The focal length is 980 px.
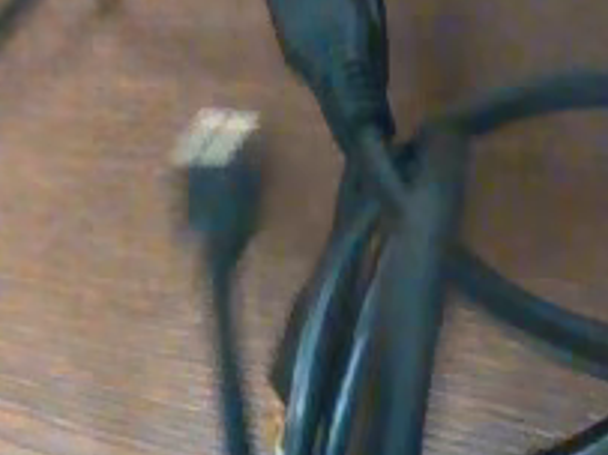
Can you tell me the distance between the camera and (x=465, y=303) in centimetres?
16.3

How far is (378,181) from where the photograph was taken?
6.66 inches

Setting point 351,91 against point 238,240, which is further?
point 238,240

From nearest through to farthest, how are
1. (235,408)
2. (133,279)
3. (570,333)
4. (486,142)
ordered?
(570,333)
(486,142)
(235,408)
(133,279)

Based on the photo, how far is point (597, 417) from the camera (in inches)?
5.71

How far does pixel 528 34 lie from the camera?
0.166m

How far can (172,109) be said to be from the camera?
0.745ft

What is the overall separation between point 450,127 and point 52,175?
12.3 cm

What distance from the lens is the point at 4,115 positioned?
0.276 meters

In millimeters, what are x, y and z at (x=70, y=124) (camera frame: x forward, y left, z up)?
(254, 58, 25)

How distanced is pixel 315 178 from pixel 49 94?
100 millimetres

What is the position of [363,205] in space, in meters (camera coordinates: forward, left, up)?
(0.177, -0.011, 0.004)

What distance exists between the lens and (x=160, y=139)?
229 millimetres

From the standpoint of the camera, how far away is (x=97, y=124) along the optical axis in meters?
0.246

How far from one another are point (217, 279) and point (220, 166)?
0.94 inches

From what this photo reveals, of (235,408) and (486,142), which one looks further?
(235,408)

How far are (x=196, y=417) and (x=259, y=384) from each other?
0.020 meters

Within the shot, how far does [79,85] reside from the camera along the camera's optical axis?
25.4cm

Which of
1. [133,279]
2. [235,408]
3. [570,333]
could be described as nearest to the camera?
[570,333]

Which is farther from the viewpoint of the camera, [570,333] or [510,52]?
[510,52]

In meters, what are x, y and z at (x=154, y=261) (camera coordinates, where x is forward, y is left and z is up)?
(0.223, 0.033, -0.008)

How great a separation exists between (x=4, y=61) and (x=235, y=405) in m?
0.136

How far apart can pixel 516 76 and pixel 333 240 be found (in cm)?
4.5
